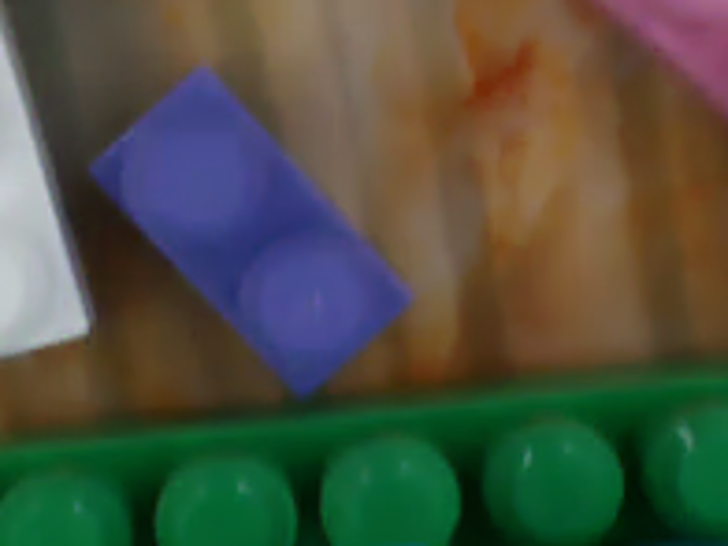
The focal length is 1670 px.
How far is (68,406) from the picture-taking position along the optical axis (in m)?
0.353

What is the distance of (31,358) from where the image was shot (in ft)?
1.152

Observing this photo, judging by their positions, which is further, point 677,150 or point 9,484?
point 677,150

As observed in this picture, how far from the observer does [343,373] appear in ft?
1.170

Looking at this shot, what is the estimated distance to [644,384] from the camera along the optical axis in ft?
1.108

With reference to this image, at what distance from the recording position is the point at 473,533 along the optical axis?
13.16 inches

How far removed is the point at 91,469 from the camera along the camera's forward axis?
0.325 meters

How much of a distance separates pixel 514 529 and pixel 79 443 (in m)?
0.088

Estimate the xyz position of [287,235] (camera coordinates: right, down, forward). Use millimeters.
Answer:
(-15, -7, 323)

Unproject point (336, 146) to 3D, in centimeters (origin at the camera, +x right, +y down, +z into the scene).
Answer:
(-0.6, -2.6, 35.3)

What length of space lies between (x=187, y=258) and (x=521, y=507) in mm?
81

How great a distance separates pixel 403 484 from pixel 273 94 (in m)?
0.089

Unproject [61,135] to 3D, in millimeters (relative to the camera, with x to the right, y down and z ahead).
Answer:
(-62, -28, 349)

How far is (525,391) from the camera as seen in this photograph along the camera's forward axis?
1.120 feet

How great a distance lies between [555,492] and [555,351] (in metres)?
0.048

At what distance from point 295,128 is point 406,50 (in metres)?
0.028

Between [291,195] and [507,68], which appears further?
[507,68]

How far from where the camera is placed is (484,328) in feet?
1.177

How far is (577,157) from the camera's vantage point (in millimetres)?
357
